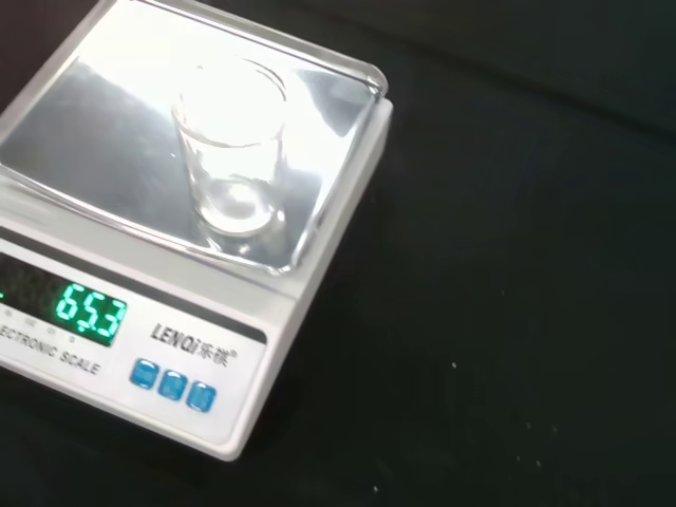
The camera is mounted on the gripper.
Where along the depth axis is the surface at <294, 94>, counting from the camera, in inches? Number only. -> 15.2
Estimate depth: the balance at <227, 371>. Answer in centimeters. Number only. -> 33.7
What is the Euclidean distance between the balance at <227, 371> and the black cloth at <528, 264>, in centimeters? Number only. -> 21.7
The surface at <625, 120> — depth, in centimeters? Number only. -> 50.7
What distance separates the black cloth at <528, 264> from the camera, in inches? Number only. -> 17.1
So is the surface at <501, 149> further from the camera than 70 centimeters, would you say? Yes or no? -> no
